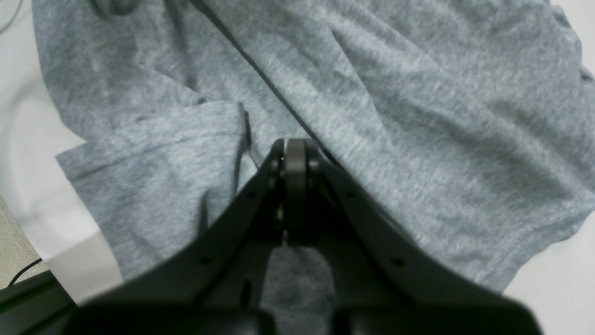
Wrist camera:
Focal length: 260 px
Q1. Find the difference in distance from the camera, the spot at pixel (46, 251) versus the spot at pixel (411, 275).
A1. 15.6 cm.

Q2. How far does the spot at pixel (397, 279) lie from the point of view of this shot?
A2. 5.3 cm.

Q3. Estimate the distance that separates the spot at pixel (411, 275) and the spot at pixel (430, 319).
A3. 1.7 cm.

Q4. Estimate the distance between the camera and the spot at pixel (430, 319).
A4. 3.8 cm.

Q5. Could you work out the distance between the spot at pixel (46, 251) and the spot at pixel (384, 317)?
A5. 28.6 cm.

Q6. the spot at pixel (384, 317) further than 5 cm from cam
Return a boolean.
A6. False

